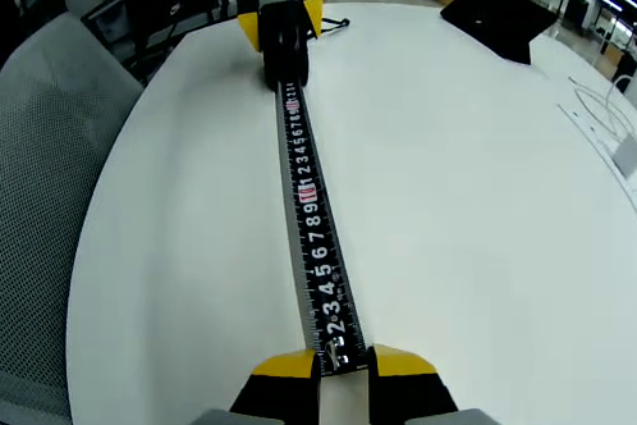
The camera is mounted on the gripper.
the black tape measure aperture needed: 26 mm.
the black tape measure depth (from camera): 119 mm.
